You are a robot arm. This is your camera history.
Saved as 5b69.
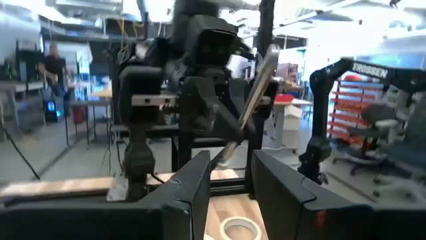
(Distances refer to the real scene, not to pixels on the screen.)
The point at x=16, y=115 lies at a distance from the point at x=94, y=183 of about 4530mm.
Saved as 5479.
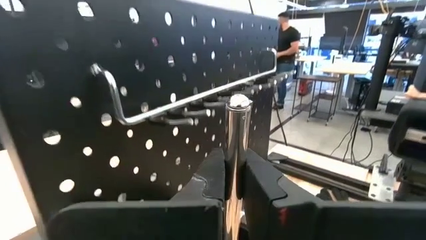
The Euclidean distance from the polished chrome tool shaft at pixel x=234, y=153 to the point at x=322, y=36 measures 5649mm.
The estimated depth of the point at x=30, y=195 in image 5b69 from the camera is 627mm.
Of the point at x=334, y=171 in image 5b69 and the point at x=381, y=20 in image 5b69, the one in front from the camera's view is the point at x=334, y=171 in image 5b69.
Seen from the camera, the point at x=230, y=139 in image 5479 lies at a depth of 84mm.
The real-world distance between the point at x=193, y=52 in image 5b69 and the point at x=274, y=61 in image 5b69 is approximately 119mm.
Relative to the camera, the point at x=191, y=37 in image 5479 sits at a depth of 159mm.
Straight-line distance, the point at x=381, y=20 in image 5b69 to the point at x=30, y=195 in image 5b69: 6179mm.
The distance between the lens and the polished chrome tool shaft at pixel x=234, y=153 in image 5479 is 86mm.
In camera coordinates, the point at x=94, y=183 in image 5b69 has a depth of 722mm.
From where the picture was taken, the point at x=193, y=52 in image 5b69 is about 233mm away.
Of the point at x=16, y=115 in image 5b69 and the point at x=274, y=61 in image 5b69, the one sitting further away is the point at x=16, y=115 in image 5b69.
